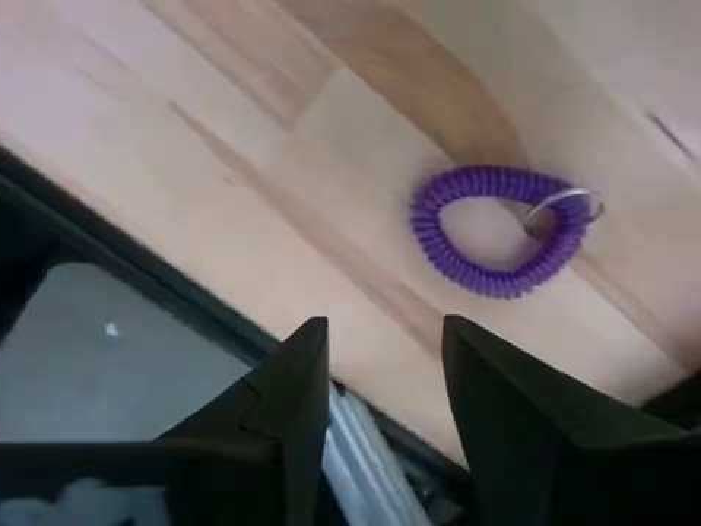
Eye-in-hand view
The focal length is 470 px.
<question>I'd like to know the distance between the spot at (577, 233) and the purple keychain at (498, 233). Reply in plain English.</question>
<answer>distance from the spot at (577, 233) to the purple keychain at (498, 233) is roughly 2.4 cm</answer>
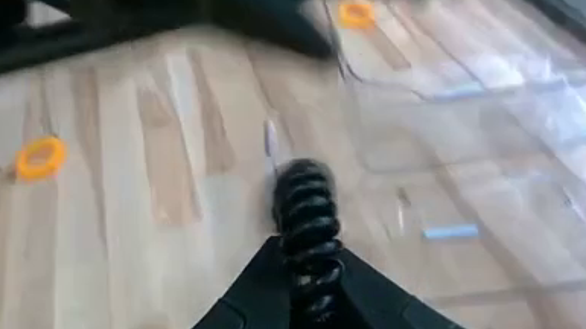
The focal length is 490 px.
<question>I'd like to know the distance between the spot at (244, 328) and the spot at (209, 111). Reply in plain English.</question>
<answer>distance from the spot at (244, 328) to the spot at (209, 111) is roughly 48.5 cm</answer>
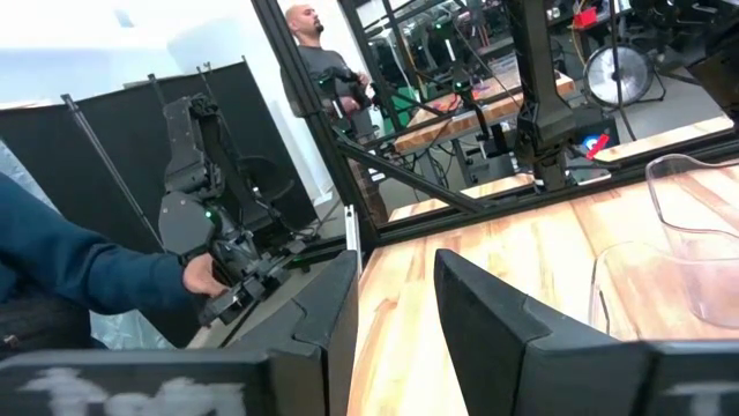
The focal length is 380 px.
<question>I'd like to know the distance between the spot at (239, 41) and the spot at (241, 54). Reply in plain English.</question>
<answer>distance from the spot at (239, 41) to the spot at (241, 54) is roughly 12.2 cm</answer>
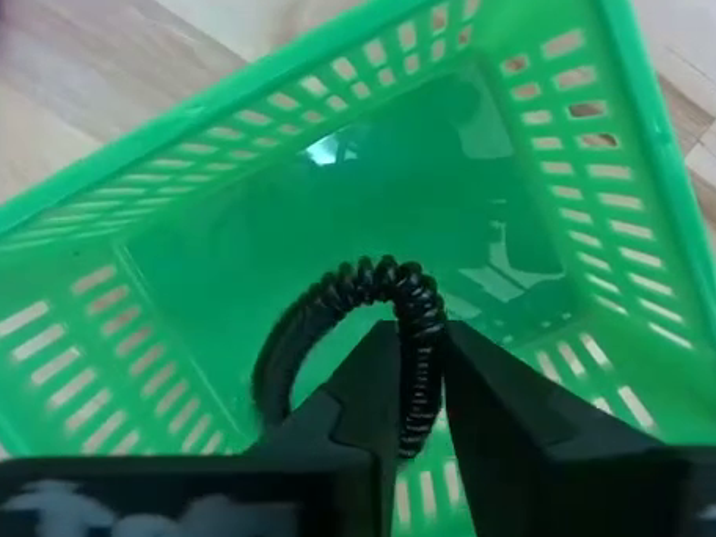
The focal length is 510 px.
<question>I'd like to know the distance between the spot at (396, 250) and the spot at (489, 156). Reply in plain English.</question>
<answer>distance from the spot at (396, 250) to the spot at (489, 156) is roughly 3.8 cm</answer>
